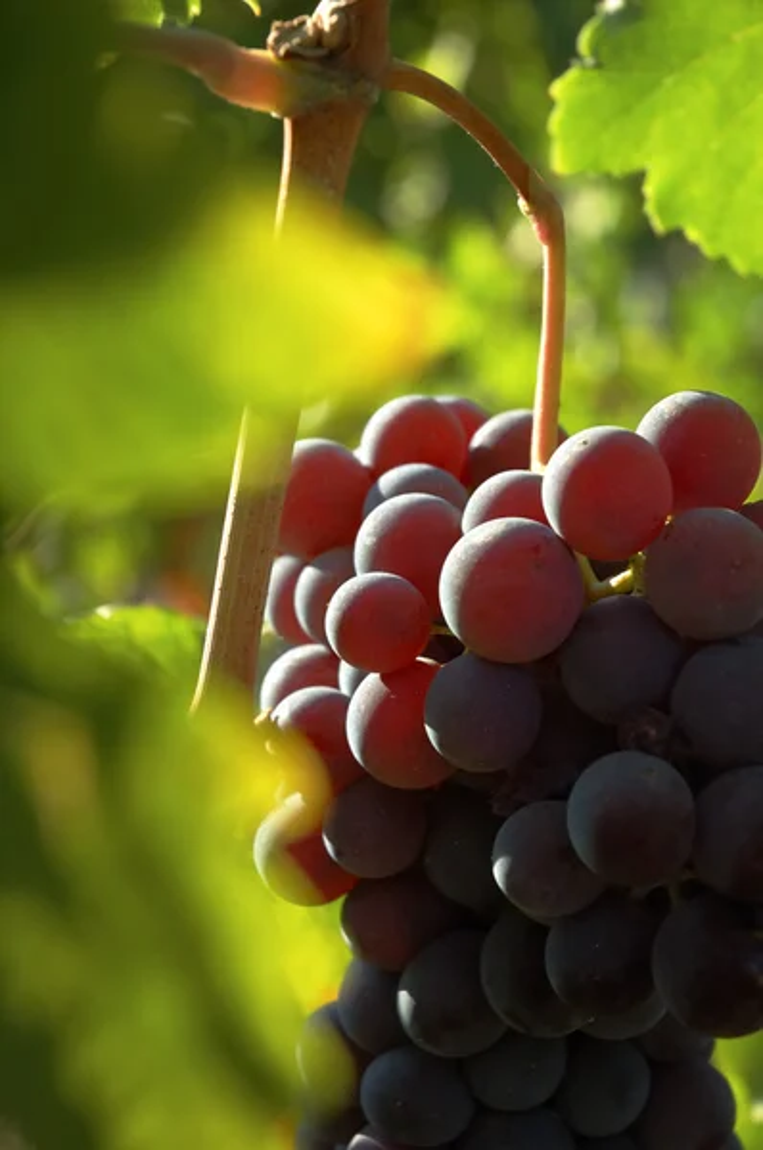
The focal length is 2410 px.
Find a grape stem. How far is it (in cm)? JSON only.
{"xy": [543, 232], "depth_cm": 31.5}
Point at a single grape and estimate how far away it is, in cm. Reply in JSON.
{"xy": [510, 591], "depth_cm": 27.2}
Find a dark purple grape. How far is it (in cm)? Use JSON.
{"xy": [631, 819], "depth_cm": 26.3}
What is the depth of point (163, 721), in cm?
17.7
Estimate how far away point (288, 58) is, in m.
0.28
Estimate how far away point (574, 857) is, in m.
0.27
